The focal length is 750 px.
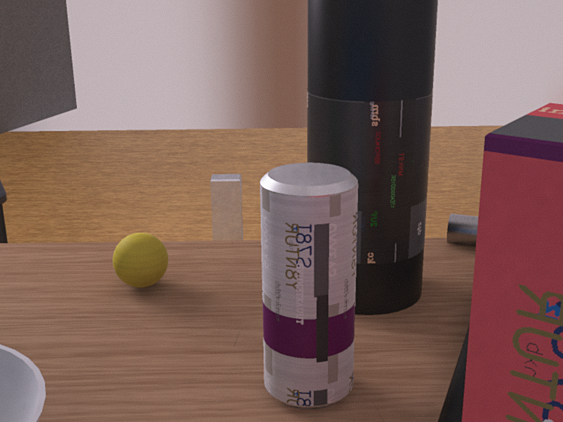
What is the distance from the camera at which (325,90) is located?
19.63 inches

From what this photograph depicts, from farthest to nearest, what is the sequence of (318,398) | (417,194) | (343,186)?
(417,194)
(318,398)
(343,186)

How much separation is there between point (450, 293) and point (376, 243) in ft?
0.29

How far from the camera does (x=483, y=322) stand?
214 millimetres

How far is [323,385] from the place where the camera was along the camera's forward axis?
0.42 meters

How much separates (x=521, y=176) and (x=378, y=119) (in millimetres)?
299

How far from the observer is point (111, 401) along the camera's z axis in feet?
1.44

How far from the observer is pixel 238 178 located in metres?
2.31

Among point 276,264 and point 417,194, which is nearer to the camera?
point 276,264

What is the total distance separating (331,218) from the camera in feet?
1.27

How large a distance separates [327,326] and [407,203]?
5.64 inches

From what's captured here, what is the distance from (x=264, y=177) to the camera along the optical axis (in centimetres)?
40.4

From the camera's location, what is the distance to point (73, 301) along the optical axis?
56.4cm

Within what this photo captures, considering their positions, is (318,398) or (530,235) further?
(318,398)

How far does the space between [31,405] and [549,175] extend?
29.0 cm

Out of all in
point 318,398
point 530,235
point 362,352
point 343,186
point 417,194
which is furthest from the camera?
point 417,194

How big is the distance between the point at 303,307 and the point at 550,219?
221 millimetres

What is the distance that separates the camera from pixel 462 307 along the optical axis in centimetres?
54.8

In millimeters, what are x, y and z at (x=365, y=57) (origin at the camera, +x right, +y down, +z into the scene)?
(54, -98, 478)

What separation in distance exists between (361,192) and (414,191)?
0.129ft

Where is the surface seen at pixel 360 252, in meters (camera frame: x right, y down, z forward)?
(0.055, 0.029, 0.521)

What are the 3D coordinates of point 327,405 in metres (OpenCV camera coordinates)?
(0.026, 0.110, 0.424)
